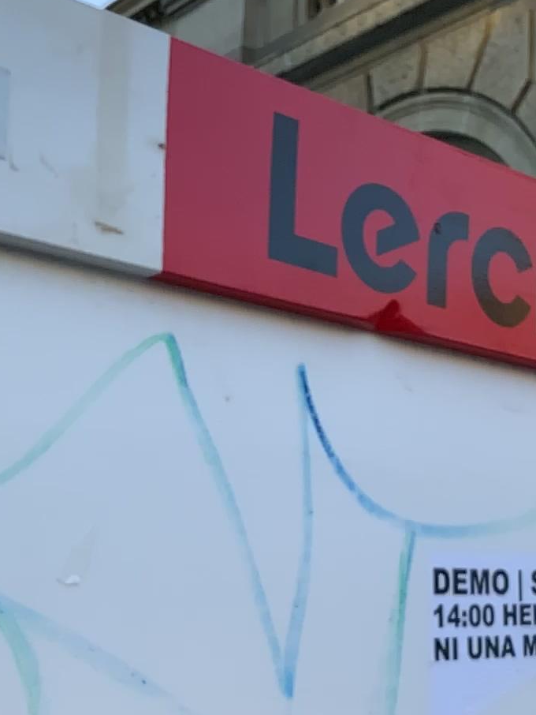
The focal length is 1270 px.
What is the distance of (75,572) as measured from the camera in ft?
2.41

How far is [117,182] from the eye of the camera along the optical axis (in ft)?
2.52

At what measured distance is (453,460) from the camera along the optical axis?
95 centimetres

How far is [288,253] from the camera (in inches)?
34.0

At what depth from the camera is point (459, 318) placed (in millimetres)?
950

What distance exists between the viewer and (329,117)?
0.87m

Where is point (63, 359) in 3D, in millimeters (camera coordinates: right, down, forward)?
(-119, 2, 754)

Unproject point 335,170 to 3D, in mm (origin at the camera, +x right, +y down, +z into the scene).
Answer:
(46, -126, 881)

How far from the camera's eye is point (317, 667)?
2.75 ft

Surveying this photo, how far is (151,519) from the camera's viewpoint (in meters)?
0.78

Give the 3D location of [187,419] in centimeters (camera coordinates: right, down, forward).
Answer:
(-5, 4, 81)

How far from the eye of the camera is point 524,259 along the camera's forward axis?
39.6 inches
